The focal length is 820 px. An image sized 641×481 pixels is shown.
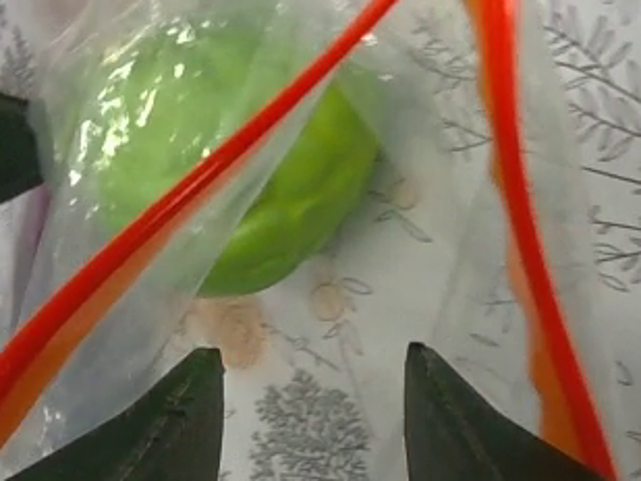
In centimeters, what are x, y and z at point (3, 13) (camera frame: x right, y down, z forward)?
(-13.5, -9.7, 34.8)

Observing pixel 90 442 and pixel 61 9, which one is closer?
pixel 90 442

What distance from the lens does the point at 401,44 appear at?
0.684ft

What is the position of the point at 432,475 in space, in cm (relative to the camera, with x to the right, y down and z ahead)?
(1.5, 3.2, 11.1)

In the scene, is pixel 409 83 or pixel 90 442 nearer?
pixel 90 442

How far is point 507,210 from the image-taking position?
0.174 m

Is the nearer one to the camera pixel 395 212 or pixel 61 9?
pixel 395 212

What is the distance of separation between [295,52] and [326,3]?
3.7 cm

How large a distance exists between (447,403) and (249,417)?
0.159 metres

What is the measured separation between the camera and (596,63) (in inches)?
6.85

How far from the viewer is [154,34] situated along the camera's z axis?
0.611 feet

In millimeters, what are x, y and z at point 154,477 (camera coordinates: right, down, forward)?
(-18, 26, 89)

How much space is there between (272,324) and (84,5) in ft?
0.472

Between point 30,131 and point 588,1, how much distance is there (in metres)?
0.135

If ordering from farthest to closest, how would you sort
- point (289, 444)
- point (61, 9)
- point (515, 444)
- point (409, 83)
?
point (61, 9)
point (289, 444)
point (409, 83)
point (515, 444)

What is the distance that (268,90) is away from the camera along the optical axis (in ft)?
0.581

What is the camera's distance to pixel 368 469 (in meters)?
0.229

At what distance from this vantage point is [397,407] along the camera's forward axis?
22.0 cm

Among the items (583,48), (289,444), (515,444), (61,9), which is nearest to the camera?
(515,444)

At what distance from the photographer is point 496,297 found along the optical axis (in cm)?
19.6

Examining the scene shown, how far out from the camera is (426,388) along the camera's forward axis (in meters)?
0.122

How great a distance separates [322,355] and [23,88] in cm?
18.9

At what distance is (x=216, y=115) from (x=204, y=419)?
0.253 ft
